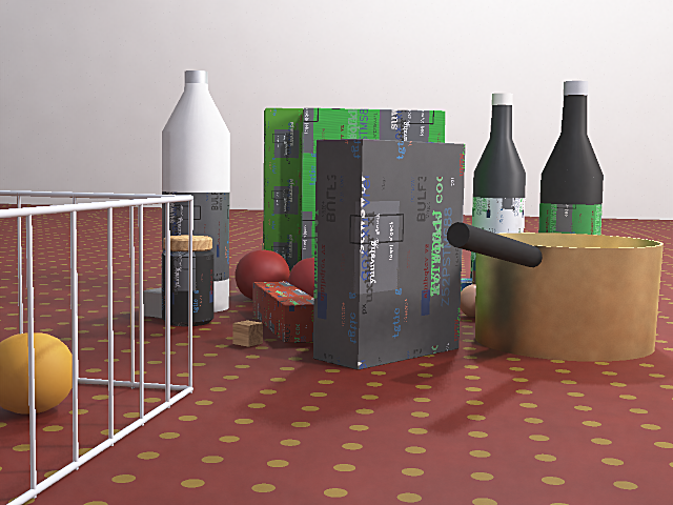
Estimate the distance between the camera and the jar located at x=181, y=281.
Answer: 101.5 cm.
How far are the block located at x=247, y=332 and the box located at x=386, y=250 from each other?
Answer: 18.6 cm.
Depth reading at the box located at x=386, y=250?
Answer: 83.4 cm.
